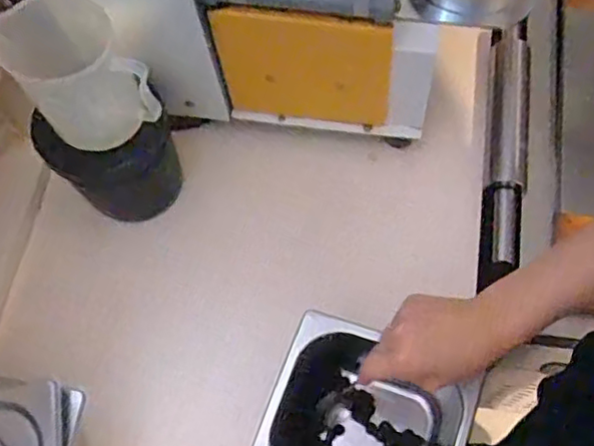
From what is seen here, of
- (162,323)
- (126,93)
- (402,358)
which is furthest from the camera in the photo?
(162,323)

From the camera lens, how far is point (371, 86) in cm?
65.6

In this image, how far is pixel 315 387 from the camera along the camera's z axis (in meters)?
0.624

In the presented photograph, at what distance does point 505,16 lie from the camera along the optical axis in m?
0.618

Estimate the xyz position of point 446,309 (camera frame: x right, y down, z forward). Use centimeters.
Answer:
(11.7, 6.8, 47.6)

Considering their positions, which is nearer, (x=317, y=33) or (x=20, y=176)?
(x=317, y=33)

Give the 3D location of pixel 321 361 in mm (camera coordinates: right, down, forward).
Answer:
(26, 142, 630)

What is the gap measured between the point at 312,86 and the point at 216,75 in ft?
0.335

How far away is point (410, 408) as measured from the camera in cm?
61.3

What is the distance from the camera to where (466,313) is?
473mm

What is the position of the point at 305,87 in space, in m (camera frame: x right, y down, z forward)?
(0.011, -0.143, 0.675)

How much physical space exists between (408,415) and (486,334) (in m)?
0.189

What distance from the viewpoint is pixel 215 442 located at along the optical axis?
0.679m

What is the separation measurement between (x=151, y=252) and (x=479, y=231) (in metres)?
0.384

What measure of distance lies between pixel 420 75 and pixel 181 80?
255 millimetres

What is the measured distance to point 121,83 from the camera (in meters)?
0.576

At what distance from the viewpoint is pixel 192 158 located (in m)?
0.766

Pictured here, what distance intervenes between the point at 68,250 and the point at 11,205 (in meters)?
0.114

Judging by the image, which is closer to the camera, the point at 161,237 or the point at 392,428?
the point at 392,428

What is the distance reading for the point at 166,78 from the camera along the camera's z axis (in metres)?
0.697

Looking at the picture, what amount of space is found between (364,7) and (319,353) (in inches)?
13.20

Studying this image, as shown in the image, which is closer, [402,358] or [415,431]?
[402,358]

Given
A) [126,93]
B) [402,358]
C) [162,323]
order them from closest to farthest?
1. [402,358]
2. [126,93]
3. [162,323]
